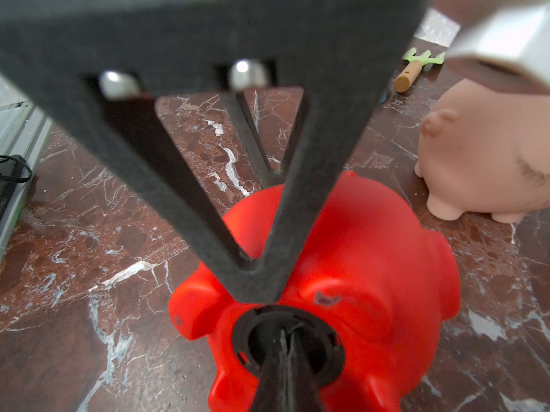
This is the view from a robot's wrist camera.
Prompt: If you tore the picture into two strips with a vertical tear separating the tan piggy bank located at (513,153) from the red piggy bank located at (373,284), which strip would the red piggy bank located at (373,284) be on, the right or left strip?
Response: left

Prompt: From the camera's view, the red piggy bank located at (373,284) is on which side of the tan piggy bank located at (513,153): right or left?
Response: left

Prompt: Would a student be correct in claiming the camera is closer to the tan piggy bank located at (513,153) than to the red piggy bank located at (373,284)?
Response: no

